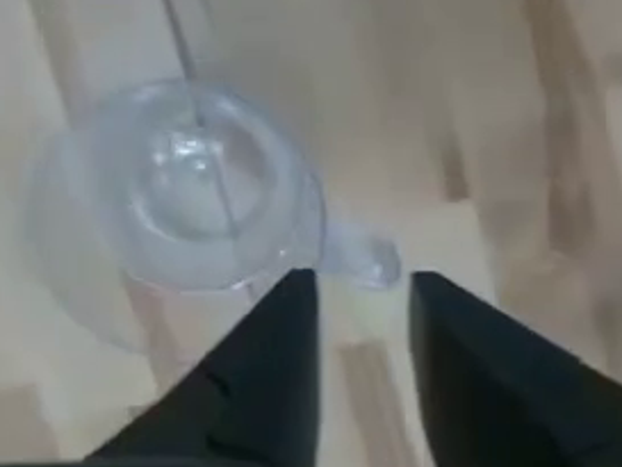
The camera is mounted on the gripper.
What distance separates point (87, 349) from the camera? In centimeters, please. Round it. 28
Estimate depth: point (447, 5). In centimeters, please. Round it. 25
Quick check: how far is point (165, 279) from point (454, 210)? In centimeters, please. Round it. 11
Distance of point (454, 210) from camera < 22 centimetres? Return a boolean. False
